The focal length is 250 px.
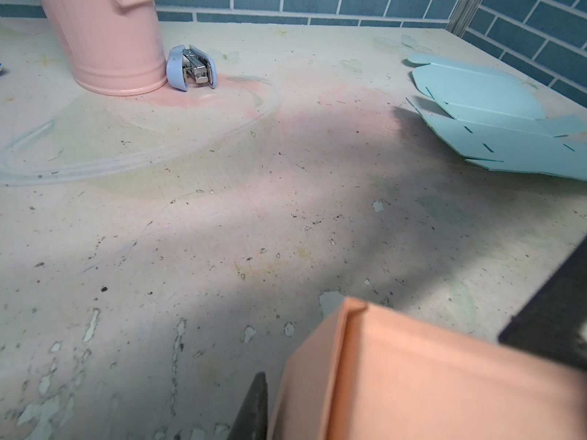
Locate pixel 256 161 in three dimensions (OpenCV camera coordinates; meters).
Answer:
(-0.035, -0.048, 0.229)

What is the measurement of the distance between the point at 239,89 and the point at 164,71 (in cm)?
8.0

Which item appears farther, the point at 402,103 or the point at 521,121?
the point at 521,121

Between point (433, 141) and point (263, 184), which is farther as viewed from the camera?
point (433, 141)

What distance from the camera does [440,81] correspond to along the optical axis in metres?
0.42

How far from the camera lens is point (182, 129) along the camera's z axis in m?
0.24

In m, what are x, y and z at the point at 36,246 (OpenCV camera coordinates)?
(-0.159, 0.015, 0.147)

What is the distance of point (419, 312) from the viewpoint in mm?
163

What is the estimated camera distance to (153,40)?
252 millimetres

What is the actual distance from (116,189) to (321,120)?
0.698ft

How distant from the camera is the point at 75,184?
18.0cm

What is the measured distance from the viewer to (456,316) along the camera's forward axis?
16.7cm

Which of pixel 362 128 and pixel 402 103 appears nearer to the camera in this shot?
pixel 362 128

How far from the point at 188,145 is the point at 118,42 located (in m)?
0.10

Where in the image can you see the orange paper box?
[439,380]

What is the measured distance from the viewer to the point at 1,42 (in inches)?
11.07

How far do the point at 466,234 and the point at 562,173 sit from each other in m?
0.15

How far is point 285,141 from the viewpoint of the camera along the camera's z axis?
25.6 centimetres
